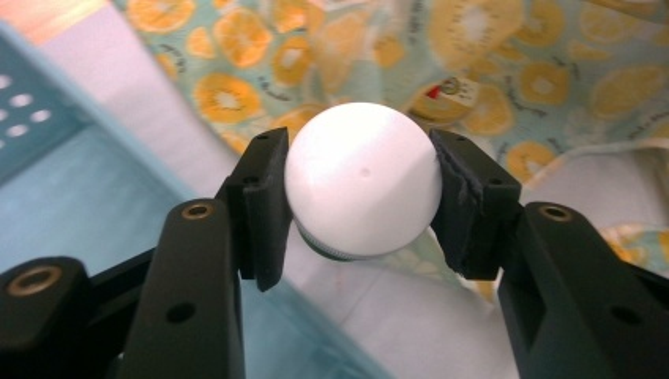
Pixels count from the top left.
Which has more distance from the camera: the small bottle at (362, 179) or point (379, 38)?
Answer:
point (379, 38)
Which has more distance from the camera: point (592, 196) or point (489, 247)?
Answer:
point (592, 196)
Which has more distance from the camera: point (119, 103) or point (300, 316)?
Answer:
point (119, 103)
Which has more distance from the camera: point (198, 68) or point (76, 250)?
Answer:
point (198, 68)
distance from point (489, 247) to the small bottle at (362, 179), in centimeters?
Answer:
3.1
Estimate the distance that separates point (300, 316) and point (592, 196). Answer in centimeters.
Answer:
24.1
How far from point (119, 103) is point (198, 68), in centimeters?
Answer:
6.4
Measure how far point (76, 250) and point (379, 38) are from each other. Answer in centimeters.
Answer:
21.7
